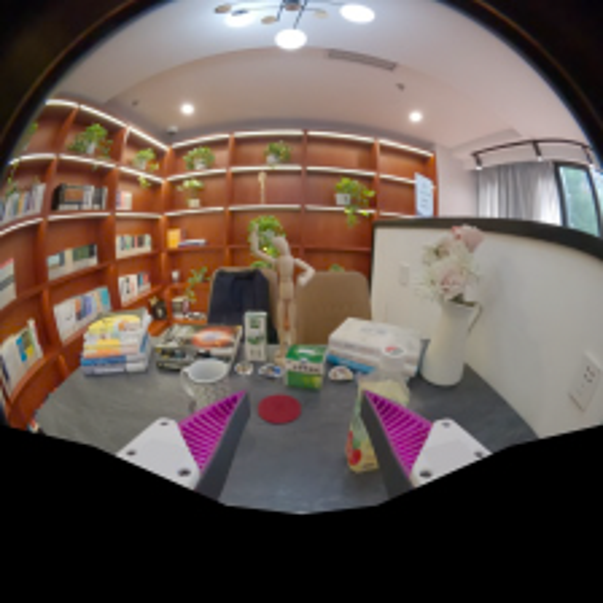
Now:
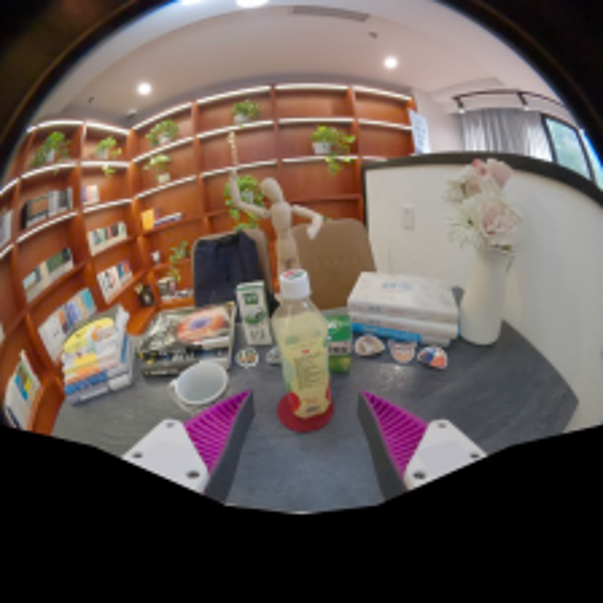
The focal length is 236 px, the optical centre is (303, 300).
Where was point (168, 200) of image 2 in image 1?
[195, 225]
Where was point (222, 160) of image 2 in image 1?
[250, 196]
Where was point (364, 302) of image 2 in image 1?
[342, 340]
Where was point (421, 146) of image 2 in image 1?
[423, 209]
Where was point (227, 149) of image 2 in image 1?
[256, 187]
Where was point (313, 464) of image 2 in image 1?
[275, 444]
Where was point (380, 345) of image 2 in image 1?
[350, 375]
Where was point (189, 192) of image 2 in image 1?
[216, 221]
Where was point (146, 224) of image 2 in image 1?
[171, 243]
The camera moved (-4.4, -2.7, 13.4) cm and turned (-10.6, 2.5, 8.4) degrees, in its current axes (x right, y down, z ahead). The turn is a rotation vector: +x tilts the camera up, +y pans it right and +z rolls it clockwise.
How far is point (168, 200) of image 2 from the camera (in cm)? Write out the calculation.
Same point in image 1: (195, 225)
Lens distortion: too large to triangulate
Depth by eye ~ 201.8 cm
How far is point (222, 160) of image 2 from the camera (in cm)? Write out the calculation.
Same point in image 1: (250, 196)
Lens distortion: too large to triangulate
Depth by eye ~ 193.5 cm
